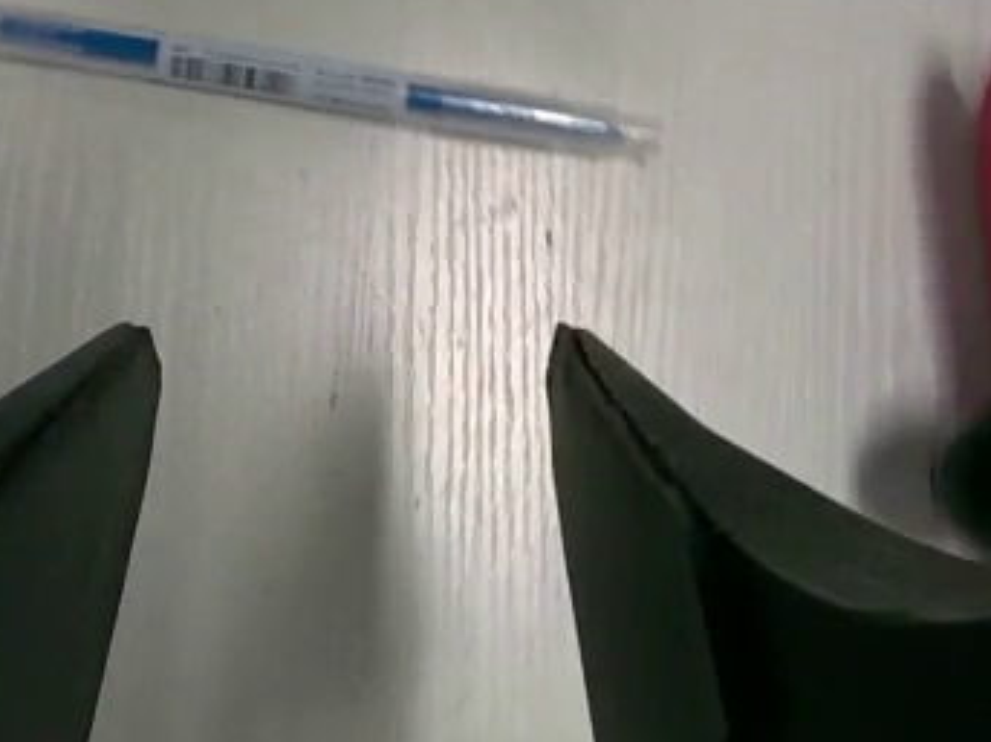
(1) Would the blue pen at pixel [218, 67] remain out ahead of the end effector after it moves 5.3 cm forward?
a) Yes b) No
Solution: a) Yes
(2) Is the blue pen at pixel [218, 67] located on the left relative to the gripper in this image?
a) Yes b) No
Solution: a) Yes
